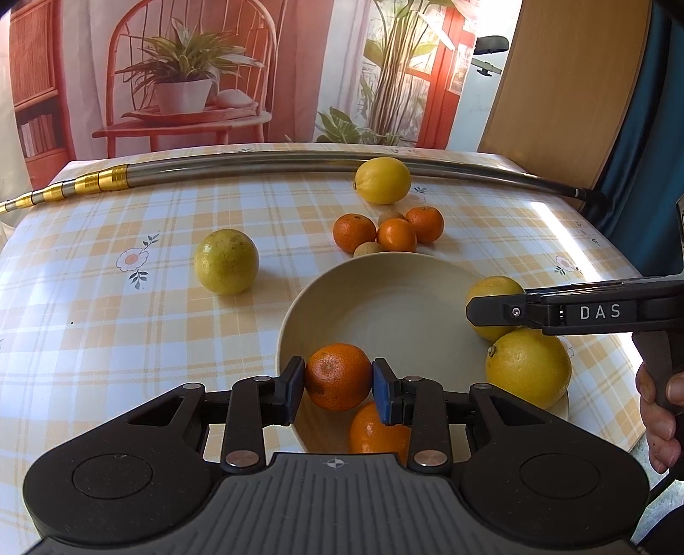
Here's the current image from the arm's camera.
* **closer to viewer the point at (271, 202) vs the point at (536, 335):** the point at (536, 335)
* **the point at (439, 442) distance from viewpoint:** 6.6 cm
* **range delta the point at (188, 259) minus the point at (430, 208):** -5.1 cm
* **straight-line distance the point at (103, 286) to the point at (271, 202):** 18.7 cm
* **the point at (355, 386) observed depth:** 13.8 cm
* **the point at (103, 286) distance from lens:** 21.0 cm
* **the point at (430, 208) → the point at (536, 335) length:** 17.2 cm
